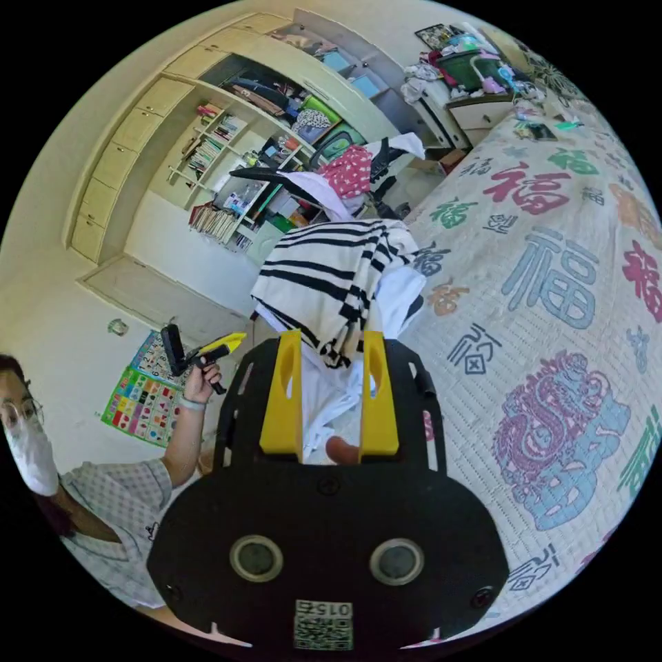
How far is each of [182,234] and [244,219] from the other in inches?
33.45

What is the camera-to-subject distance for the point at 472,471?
0.349 feet

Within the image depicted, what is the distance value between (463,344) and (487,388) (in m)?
0.051

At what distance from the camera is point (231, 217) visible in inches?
51.36

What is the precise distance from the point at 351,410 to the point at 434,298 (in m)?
0.176

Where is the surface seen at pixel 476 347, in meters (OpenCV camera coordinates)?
(0.132, 0.010, 0.149)

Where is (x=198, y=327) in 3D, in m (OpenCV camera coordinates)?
(-1.274, -0.089, 1.616)

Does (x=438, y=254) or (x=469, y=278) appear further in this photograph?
(x=438, y=254)

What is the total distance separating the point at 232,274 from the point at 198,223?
783 millimetres

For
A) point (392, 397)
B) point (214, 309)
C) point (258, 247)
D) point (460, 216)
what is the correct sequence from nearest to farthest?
point (392, 397) → point (460, 216) → point (258, 247) → point (214, 309)

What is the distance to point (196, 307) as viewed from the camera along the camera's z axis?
69.56 inches

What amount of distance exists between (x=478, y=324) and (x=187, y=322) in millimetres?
2048

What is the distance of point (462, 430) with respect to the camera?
0.130 metres

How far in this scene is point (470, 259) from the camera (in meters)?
0.192

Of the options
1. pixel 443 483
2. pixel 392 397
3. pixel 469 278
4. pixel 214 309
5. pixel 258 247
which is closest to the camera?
pixel 443 483

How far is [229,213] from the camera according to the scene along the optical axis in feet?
4.258

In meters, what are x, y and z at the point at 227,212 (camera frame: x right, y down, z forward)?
(-0.867, -1.037, 1.297)

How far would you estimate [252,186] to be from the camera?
1.246 m

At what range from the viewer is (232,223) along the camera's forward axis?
1.334 m

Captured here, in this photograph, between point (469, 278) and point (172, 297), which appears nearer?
point (469, 278)

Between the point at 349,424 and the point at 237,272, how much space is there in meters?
2.210

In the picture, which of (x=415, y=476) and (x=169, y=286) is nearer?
(x=415, y=476)

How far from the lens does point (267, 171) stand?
0.567 meters
